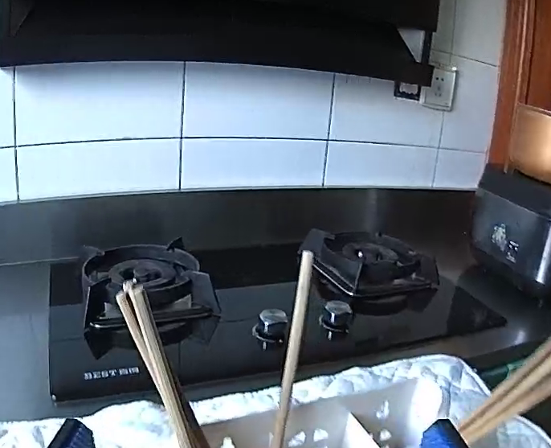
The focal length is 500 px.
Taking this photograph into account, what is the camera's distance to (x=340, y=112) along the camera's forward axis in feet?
3.56

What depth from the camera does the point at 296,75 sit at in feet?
3.35

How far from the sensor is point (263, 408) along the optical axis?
0.51 metres

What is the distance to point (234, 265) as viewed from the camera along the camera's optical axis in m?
0.94

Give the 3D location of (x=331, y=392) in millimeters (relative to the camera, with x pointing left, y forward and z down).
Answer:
(-66, 545, 192)

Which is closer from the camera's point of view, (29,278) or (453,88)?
(29,278)

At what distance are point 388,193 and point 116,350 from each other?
768 millimetres

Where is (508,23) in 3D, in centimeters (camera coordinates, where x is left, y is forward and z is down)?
(-63.3, 117.6, -56.7)

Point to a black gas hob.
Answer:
(261, 297)

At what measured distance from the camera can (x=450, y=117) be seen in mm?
1208

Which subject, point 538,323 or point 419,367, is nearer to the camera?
point 419,367

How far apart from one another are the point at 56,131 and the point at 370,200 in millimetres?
708

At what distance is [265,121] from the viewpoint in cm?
102.7

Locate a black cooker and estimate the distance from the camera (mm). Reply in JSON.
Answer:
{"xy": [542, 241], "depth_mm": 868}

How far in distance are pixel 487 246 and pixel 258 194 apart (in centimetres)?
49.9

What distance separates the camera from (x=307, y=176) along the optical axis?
1107mm

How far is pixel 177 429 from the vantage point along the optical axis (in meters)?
0.25

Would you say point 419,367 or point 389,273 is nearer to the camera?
point 419,367

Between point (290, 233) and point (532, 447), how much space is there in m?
0.73
